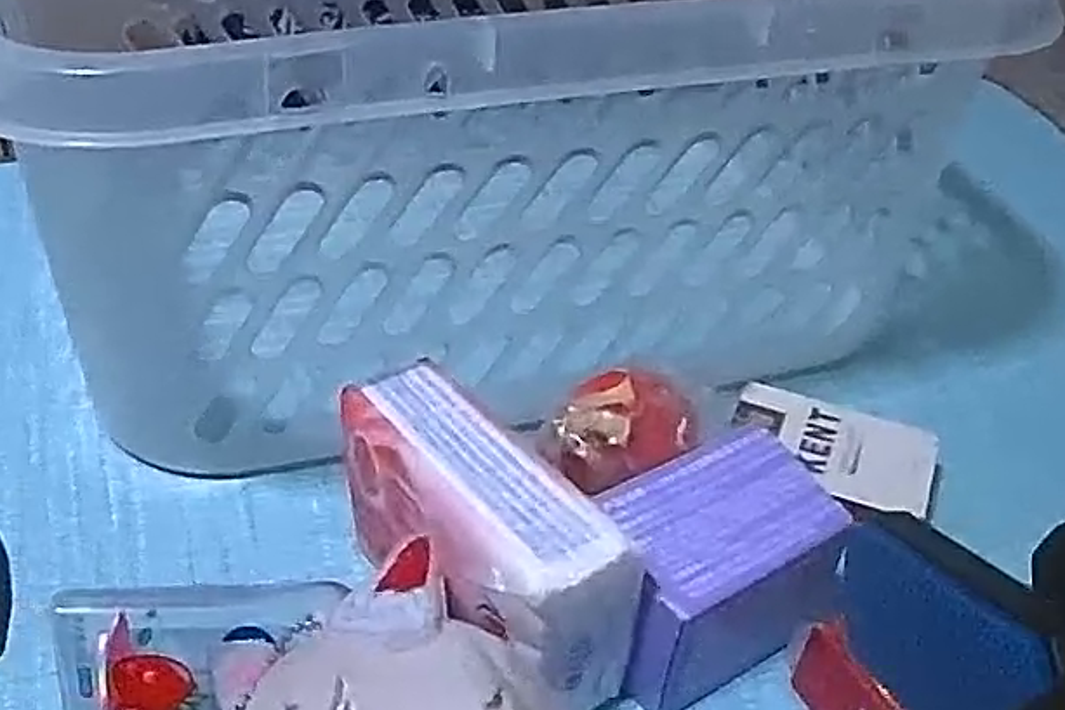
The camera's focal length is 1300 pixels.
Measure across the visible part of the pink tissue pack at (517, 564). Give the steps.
True span ≈ 8.3 cm
Edge pixels: (338, 407), (628, 661)
Span in pixels = √((628 - 338)² + (661 - 407)²) = 386 px
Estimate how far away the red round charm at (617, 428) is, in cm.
31.3
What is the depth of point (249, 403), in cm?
31.4
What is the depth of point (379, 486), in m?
0.278
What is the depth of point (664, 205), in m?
0.314
